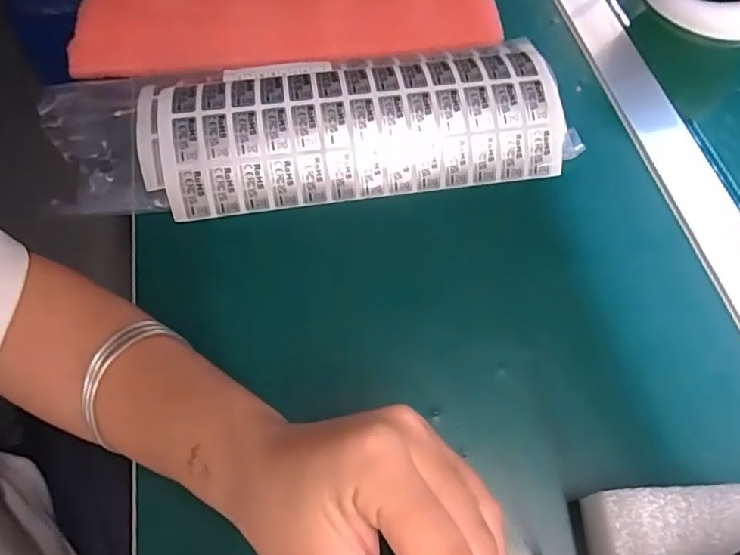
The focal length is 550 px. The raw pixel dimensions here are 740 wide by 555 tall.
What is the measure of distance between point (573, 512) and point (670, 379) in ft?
0.31

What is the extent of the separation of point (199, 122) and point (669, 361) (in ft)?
1.05

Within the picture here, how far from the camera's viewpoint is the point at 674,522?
237 millimetres

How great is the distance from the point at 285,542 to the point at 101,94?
1.108 ft

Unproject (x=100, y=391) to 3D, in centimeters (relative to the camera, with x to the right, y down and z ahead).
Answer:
(-12.4, 5.3, 25.3)

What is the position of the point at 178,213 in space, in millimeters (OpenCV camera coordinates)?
(-123, -41, 355)

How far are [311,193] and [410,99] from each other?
0.301ft

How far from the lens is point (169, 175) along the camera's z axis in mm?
346

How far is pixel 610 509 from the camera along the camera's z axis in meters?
0.24

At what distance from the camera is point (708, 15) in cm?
44.7

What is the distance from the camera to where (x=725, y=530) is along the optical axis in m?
0.23

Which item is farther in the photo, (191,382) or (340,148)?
(340,148)

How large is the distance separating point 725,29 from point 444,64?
0.815 feet

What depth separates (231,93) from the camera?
0.36 m

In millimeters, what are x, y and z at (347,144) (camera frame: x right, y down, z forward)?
(-14, -86, 356)

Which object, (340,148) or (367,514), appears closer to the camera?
(367,514)

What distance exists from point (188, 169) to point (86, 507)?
0.33 meters

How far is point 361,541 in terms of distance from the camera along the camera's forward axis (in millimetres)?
181

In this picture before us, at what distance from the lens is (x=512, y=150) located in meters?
0.37

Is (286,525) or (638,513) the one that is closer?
(286,525)

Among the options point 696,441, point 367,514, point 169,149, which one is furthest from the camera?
point 169,149

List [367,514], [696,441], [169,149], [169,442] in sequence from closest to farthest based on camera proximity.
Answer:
1. [367,514]
2. [169,442]
3. [696,441]
4. [169,149]

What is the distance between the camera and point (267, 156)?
35.0cm
